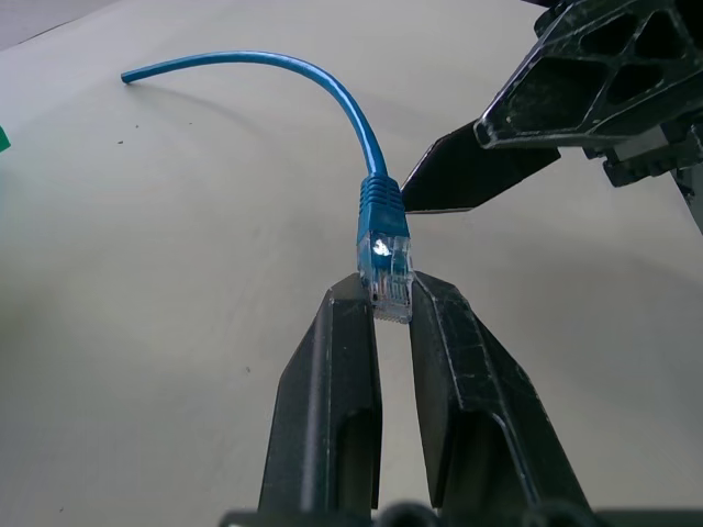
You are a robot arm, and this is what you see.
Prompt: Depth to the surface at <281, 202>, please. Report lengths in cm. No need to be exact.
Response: About 20 cm from the camera.

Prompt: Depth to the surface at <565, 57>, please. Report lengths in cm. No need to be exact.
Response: About 9 cm from the camera.

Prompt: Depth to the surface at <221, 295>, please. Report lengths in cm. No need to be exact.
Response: About 16 cm from the camera.

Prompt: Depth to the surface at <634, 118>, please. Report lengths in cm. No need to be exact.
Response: About 9 cm from the camera.

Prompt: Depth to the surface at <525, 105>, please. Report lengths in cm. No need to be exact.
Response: About 9 cm from the camera.

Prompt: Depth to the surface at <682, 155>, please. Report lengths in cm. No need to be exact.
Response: About 11 cm from the camera.

